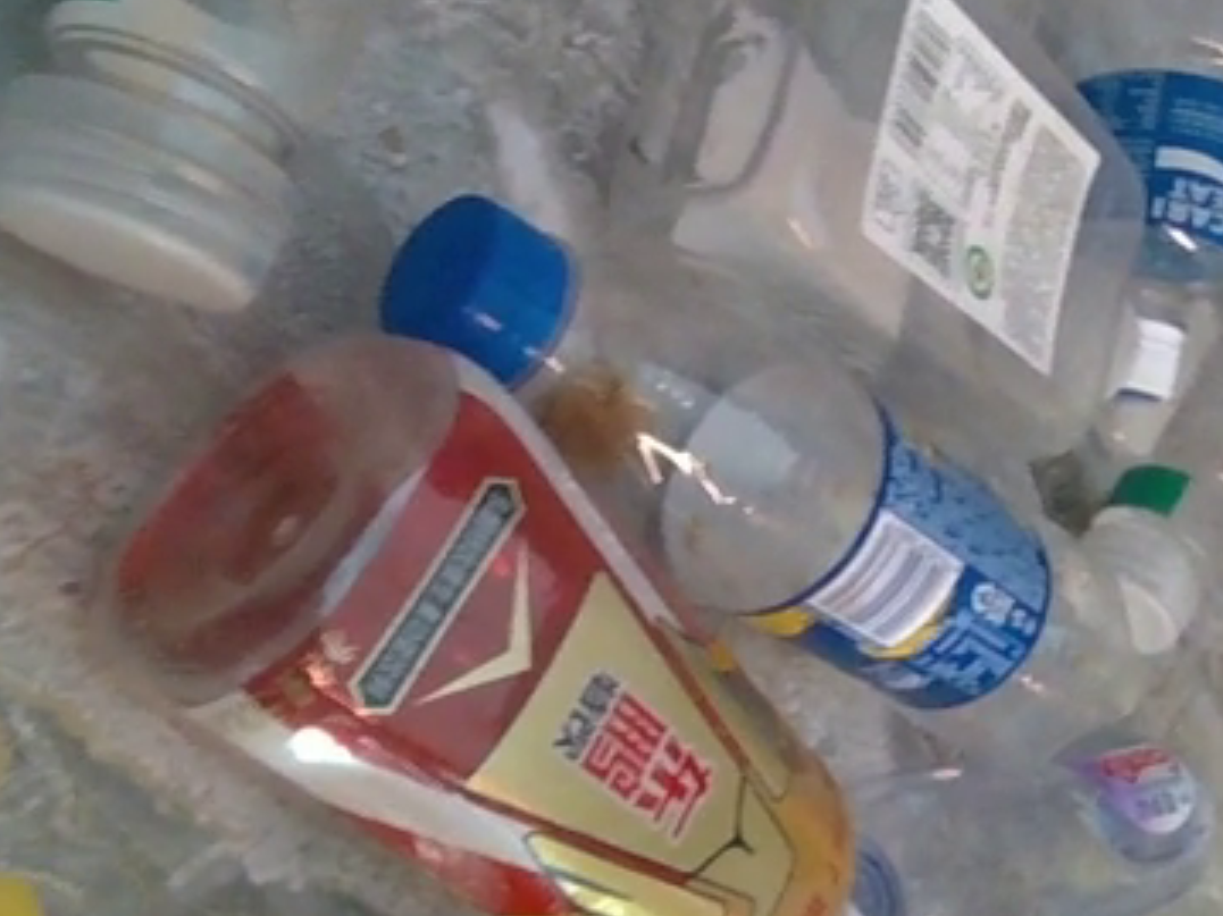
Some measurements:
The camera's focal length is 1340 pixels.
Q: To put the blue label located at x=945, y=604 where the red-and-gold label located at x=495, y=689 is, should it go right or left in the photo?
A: Left.
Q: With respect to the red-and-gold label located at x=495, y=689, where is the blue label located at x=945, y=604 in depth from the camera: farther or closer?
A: Farther.
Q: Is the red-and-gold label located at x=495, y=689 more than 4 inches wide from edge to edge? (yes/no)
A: No.
